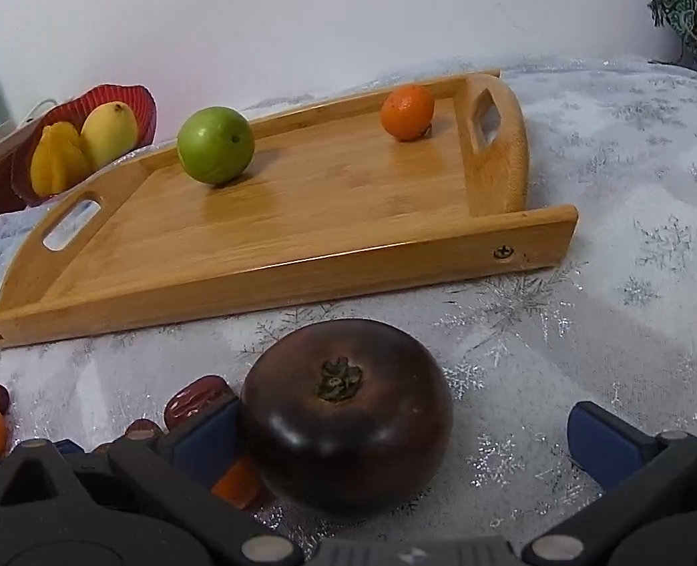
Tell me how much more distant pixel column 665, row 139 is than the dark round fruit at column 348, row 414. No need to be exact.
about 157 millimetres
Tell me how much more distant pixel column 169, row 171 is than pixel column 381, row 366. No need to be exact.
about 328 millimetres
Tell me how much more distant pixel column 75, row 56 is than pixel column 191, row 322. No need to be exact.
about 465 millimetres
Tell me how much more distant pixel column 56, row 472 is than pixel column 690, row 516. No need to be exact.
about 21 millimetres
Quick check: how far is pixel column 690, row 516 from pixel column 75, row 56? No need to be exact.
about 953 millimetres
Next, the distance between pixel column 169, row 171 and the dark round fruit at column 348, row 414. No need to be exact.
about 404 millimetres
